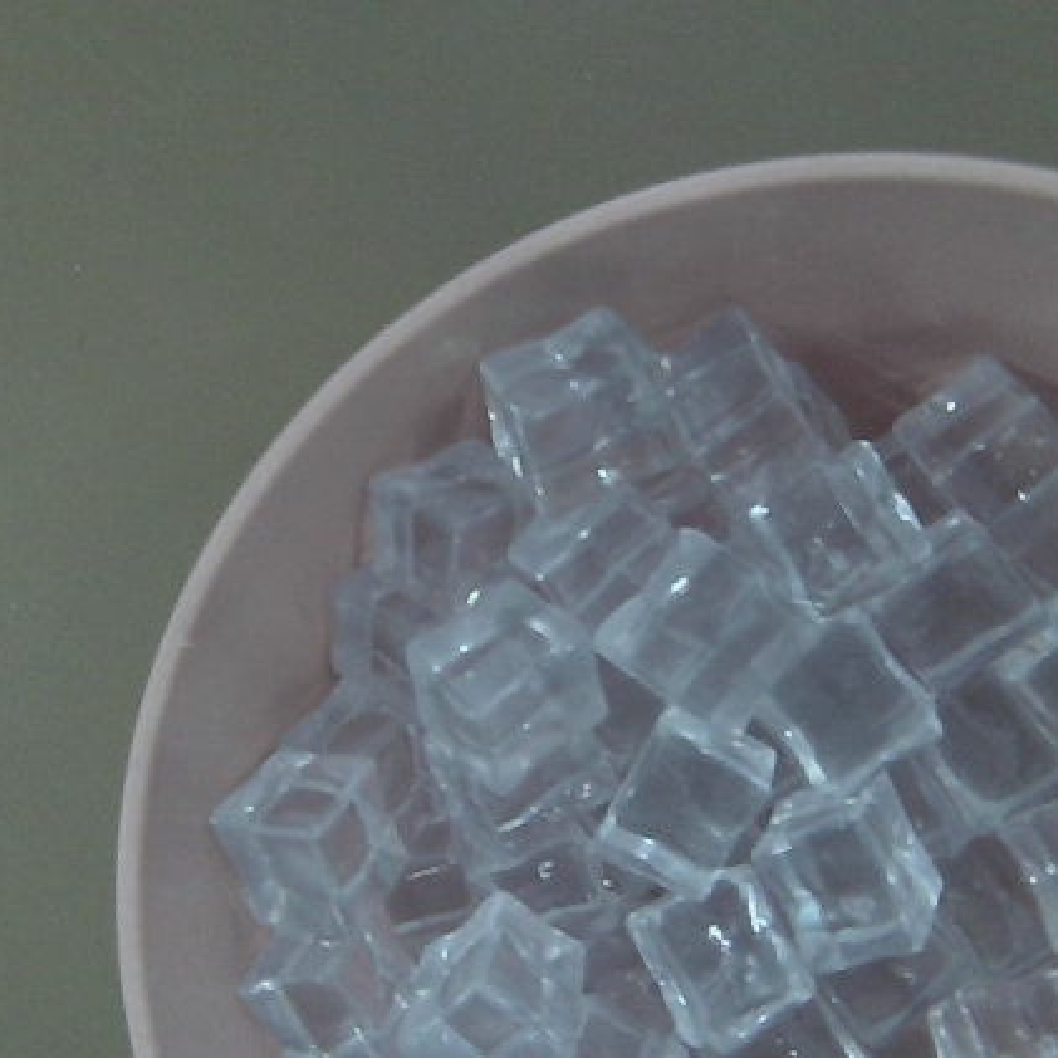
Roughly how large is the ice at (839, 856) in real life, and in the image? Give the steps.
Physical span ≈ 2.9 cm
Endpoints: (806, 793), (890, 953)
Span in the image = sqrt((890 - 806)^2 + (953 - 793)^2) = 181 px
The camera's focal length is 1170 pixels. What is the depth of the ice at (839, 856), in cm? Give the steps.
Depth = focal length * physical span / span in the image = 1170 * 2.9 / 181 = 18.7 cm
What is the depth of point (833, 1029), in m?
0.197
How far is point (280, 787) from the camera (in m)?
0.189
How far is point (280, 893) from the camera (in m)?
0.185
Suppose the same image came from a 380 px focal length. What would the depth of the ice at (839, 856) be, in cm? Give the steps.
Depth = focal length * physical span / span in the image = 380 * 2.9 / 181 = 6.1 cm
